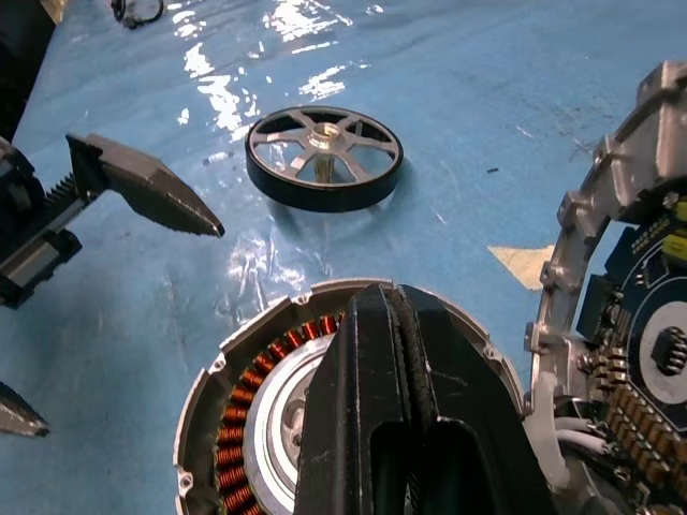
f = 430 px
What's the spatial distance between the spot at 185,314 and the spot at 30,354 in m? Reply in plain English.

The Euclidean distance from the spot at 185,314 to the spot at 30,354 measures 0.079 m.

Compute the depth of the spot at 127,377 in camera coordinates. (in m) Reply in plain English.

The distance from the camera to the spot at 127,377 is 0.184 m.

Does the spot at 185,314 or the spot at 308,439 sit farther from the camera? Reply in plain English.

Comparing the spot at 308,439 and the spot at 185,314, the more distant object is the spot at 185,314.

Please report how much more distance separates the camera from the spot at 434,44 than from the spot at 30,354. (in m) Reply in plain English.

The spot at 434,44 is more remote from the camera than the spot at 30,354 by 0.141 m.

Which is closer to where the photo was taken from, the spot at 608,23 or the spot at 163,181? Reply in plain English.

Of the spot at 608,23 and the spot at 163,181, the shallower in depth is the spot at 163,181.

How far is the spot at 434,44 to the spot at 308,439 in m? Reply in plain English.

Taking depth into account, the spot at 434,44 and the spot at 308,439 are 0.358 m apart.

